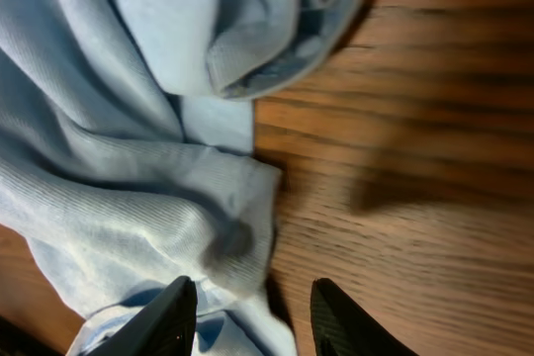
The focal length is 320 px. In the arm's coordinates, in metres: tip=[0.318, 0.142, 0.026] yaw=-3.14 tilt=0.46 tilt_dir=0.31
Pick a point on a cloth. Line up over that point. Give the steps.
Cloth: at (95, 132)
Going straight down, the gripper lands at: (292, 222)
Error right in the picture ≈ -0.064 m
Error up in the picture ≈ 0.035 m
Picture right, in the arm's axes = (cos(yaw), sin(yaw)) = (cos(-3.14), sin(-3.14)) = (-1.000, -0.002)
Picture up, in the arm's axes = (-sin(yaw), cos(yaw)) = (0.002, -1.000)
Move = error right × picture right + error up × picture up = -0.064 × (-1.000, -0.002) + 0.035 × (0.002, -1.000) = (0.064, -0.035) m
Goal = tip + move = (0.318, 0.142) + (0.064, -0.035) = (0.382, 0.107) m
Distance to move = √(0.064² + (-0.035)²) = 0.073 m
Lined up before the move (within 0.02 m)? 0.073 ≥ 0.02, so no
